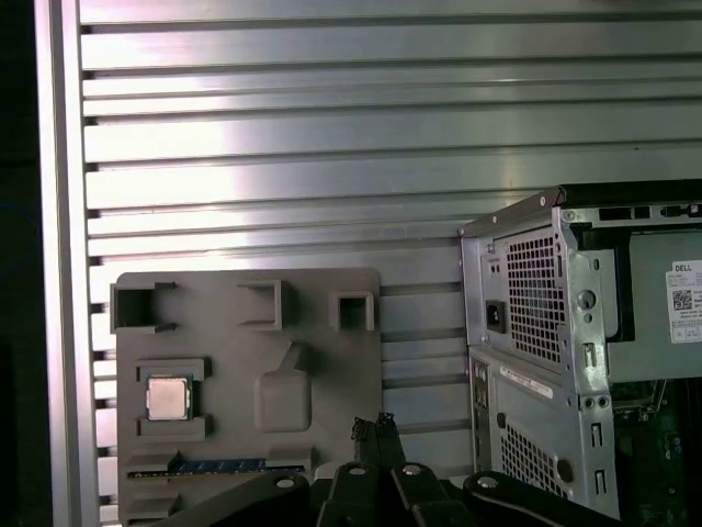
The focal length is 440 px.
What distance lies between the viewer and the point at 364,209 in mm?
377

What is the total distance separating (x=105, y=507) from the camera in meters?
0.357

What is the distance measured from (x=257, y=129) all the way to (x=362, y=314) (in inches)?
7.21

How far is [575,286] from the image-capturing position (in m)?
0.208

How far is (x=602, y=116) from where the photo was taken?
39.2cm

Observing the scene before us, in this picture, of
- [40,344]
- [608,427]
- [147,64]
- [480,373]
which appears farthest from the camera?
[40,344]

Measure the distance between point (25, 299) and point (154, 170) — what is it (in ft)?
3.584

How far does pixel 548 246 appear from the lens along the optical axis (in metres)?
0.251

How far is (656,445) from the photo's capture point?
1.203 feet

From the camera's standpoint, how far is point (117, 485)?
357mm

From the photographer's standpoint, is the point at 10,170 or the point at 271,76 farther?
the point at 10,170

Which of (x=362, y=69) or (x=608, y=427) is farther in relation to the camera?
(x=362, y=69)

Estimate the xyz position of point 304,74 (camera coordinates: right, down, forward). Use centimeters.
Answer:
(-4.1, -17.0, 37.8)

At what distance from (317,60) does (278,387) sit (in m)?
0.288

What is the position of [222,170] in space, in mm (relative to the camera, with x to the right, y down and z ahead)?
(-111, -84, 371)

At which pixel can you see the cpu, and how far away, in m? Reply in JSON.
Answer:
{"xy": [169, 397], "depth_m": 0.343}

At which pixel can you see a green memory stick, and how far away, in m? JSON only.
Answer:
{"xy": [219, 466], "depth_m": 0.344}

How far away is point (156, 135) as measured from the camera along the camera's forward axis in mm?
369

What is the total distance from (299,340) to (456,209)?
177 mm
